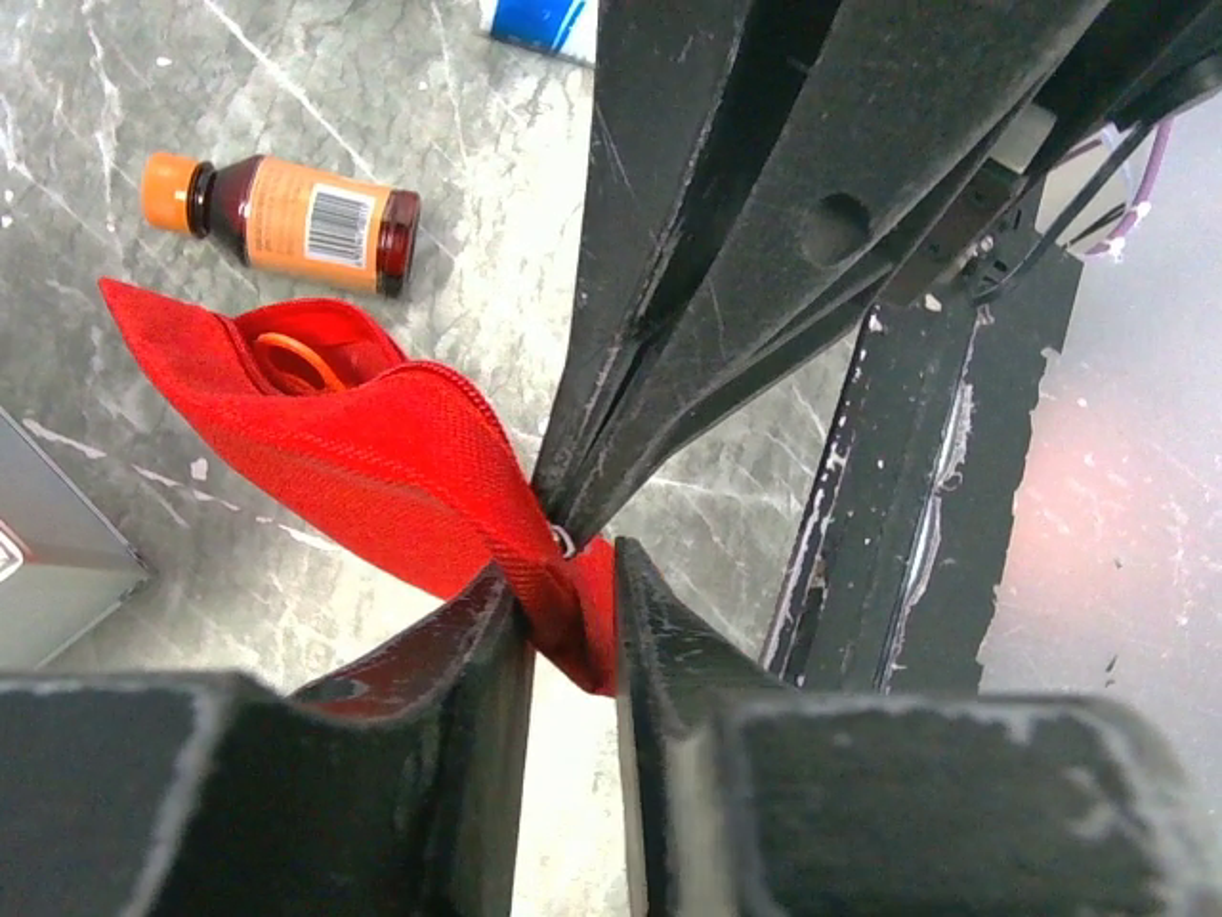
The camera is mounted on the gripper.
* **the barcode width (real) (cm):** 2
